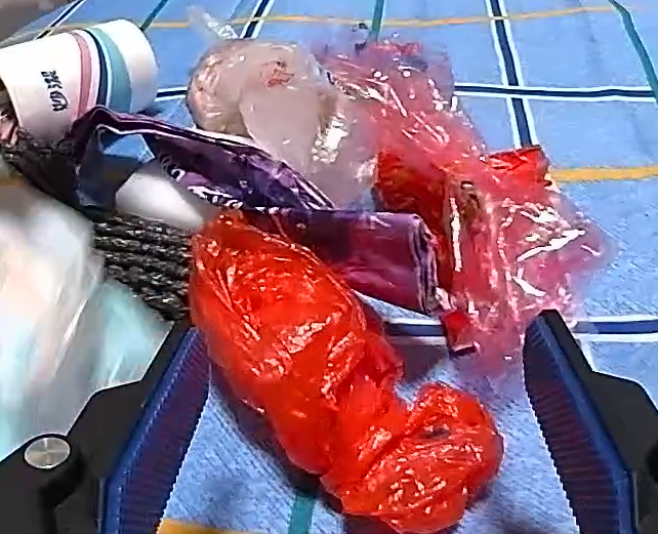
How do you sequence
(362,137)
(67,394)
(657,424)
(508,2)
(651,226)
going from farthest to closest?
(508,2)
(651,226)
(362,137)
(67,394)
(657,424)

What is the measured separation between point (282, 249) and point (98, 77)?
0.523 ft

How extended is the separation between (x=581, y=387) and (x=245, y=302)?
0.096 metres

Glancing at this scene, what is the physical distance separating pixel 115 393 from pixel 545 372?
7.1 centimetres

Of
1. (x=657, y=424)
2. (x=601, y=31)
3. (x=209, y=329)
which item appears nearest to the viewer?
(x=657, y=424)

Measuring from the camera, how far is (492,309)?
167 millimetres

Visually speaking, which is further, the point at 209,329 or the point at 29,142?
the point at 29,142

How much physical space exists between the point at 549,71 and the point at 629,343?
0.600ft

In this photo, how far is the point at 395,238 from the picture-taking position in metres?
0.157

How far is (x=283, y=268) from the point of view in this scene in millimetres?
168

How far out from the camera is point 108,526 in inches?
2.81

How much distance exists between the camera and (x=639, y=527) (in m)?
0.066

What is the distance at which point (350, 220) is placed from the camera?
16.4cm

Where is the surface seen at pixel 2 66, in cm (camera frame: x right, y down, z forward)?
(-14.6, -8.3, 24.3)

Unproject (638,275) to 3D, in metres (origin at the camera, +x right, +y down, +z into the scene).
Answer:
(0.108, 0.006, 0.204)

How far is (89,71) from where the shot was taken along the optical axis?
0.268m

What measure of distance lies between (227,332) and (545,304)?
0.084 meters

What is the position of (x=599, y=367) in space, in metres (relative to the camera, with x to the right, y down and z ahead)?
(0.083, 0.033, 0.183)

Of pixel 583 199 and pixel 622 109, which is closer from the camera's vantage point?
pixel 583 199

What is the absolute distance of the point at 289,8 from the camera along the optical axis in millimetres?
395

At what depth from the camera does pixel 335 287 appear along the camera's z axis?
16.6 cm

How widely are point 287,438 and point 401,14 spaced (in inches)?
12.11

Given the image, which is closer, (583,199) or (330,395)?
(330,395)
